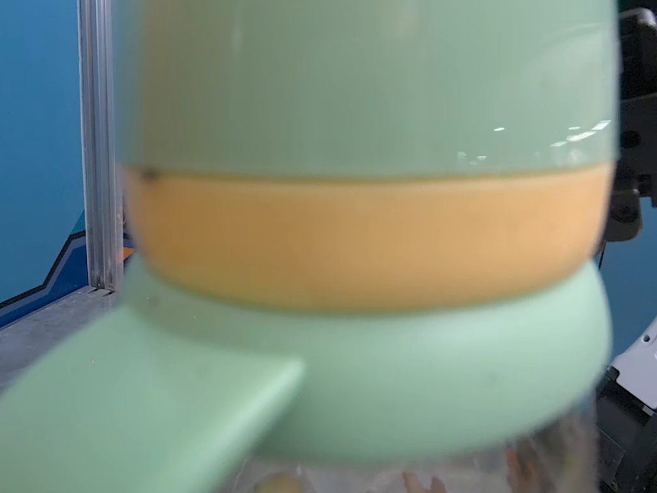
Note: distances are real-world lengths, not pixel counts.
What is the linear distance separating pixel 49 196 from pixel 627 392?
0.781m

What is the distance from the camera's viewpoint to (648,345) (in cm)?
33.8

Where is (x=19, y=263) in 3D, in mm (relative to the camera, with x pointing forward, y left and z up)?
(678, 452, -20)

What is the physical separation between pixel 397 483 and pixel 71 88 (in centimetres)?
80.0

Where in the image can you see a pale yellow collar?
[359, 234]

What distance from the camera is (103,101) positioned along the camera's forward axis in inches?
28.01

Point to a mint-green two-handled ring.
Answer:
(359, 367)

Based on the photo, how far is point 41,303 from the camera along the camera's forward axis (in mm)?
727

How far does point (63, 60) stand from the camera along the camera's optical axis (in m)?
0.671

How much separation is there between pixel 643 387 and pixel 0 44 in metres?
0.797

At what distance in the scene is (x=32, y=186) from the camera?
668mm

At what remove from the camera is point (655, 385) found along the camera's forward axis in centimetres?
32.6

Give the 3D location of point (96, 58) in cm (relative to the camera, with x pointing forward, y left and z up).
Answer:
(69.1, 36.2, 27.9)

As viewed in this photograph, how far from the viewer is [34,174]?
2.186 feet

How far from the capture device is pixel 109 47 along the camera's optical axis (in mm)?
693
